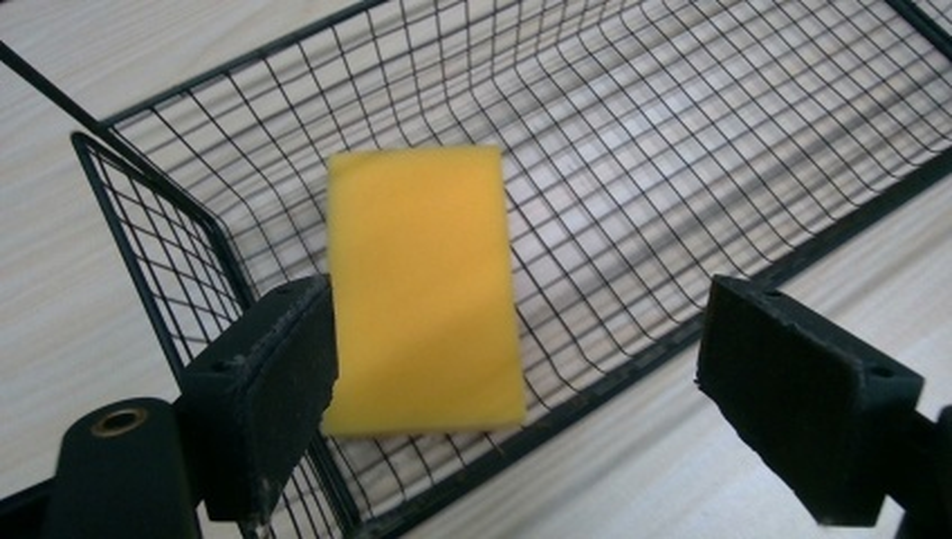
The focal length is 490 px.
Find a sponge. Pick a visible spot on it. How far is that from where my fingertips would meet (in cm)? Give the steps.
Where the fingertips would meet: at (520, 297), depth ≈ 11.2 cm
Sponge: at (423, 284), depth ≈ 17.8 cm
Ahead = object depth - fingertip depth = 17.8 - 11.2 = 6.6 cm
Right of the fingertips ≈ -2.9 cm
Down from the fingertips ≈ -0.1 cm
Straight-line distance = √(ahead² + right² + down²) = √(6.6² + (-2.9)² + (-0.1)²) = 7.2 cm
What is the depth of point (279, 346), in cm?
7.2
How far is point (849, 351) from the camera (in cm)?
6.5
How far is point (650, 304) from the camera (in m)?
0.209
